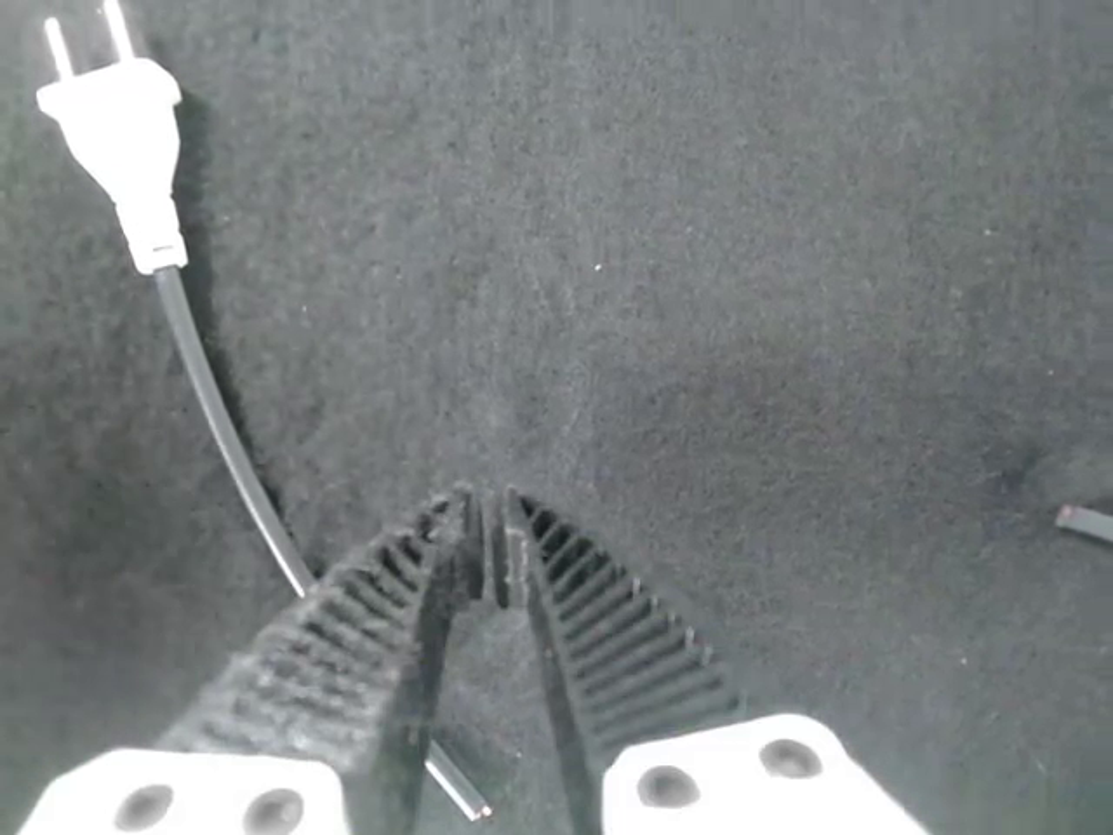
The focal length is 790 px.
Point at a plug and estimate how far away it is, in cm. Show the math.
Pixel: (113, 112)
Opposite edges: (80, 163), (172, 108)
Apparent size = sqrt((172 - 80)^2 + (163 - 108)^2) = 107 px
Actual size: about 2.1 cm
Depth = focal length * actual size / apparent size = 790 * 2.1 / 107 = 15.5 cm
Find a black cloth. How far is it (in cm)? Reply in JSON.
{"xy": [739, 279], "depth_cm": 15.6}
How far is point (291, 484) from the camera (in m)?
0.16
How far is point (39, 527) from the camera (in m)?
0.17
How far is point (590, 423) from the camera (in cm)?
15.8
